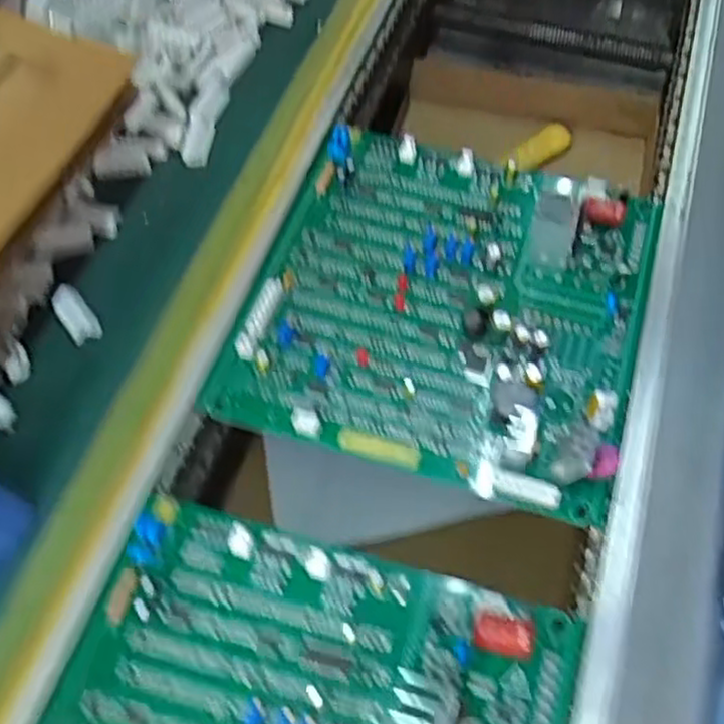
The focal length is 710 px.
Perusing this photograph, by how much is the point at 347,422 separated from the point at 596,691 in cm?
14.9

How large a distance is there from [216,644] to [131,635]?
3.3cm

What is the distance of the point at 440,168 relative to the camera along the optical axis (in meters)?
0.38

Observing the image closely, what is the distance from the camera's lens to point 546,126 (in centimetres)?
52.0

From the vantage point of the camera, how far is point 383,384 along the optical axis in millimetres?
335

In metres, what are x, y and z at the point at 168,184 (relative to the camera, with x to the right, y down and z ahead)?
(-0.100, -0.095, 0.387)

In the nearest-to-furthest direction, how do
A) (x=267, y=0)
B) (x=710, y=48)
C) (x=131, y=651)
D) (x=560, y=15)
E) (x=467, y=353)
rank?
(x=131, y=651), (x=467, y=353), (x=710, y=48), (x=267, y=0), (x=560, y=15)

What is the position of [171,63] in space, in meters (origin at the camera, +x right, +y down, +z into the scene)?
(-0.107, -0.172, 0.414)

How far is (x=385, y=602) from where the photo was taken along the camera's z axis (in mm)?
297

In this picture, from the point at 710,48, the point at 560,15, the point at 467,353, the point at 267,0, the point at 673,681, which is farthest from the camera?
the point at 560,15

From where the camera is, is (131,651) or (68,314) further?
(68,314)

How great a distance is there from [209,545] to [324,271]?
13.9 centimetres

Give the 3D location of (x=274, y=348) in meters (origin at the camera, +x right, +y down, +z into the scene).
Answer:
(-0.040, -0.008, 0.349)

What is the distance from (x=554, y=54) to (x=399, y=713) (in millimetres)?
464

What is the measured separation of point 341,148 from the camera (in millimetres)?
384

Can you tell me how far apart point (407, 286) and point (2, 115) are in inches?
7.77

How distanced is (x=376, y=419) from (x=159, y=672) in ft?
0.42

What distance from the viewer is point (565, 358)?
1.088 ft

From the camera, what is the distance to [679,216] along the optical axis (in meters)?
0.35

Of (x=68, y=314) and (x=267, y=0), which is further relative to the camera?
(x=267, y=0)

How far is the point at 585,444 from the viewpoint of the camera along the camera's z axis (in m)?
0.28

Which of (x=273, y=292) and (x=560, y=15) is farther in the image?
(x=560, y=15)

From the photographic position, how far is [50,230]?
1.216ft
